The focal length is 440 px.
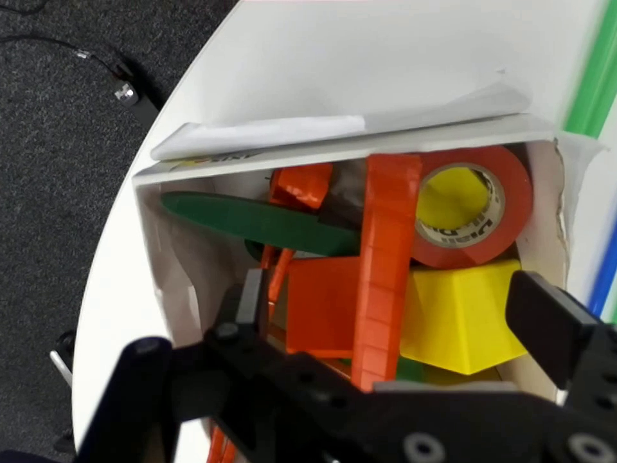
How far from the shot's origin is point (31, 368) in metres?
1.347

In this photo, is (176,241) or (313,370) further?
(176,241)

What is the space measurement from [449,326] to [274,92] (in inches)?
6.51

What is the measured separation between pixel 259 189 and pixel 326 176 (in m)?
0.078

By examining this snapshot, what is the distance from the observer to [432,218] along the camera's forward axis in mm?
230

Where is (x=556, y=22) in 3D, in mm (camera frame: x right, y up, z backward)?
(133, 112, -239)

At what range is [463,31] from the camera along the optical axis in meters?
0.244

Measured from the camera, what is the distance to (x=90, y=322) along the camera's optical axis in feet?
1.120

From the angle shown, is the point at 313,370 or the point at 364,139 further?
the point at 364,139

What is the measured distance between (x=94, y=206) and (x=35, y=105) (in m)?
0.271

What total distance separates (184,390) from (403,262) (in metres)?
0.109

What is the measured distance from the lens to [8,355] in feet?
4.382

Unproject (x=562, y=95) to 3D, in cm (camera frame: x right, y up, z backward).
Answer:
(14.4, 7.7, -25.2)

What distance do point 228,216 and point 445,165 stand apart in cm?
10.2

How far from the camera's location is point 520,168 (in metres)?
0.200

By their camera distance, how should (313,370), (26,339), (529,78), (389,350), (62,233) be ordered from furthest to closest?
(26,339)
(62,233)
(529,78)
(389,350)
(313,370)

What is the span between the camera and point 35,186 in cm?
111.0

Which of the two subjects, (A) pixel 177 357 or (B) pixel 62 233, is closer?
(A) pixel 177 357

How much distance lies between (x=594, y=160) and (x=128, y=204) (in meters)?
0.297

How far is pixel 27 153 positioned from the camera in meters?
1.077

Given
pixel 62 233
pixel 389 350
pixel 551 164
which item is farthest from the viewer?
pixel 62 233

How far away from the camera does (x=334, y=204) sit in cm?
28.4

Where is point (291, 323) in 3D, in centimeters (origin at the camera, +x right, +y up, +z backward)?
(-0.9, -4.7, -22.8)
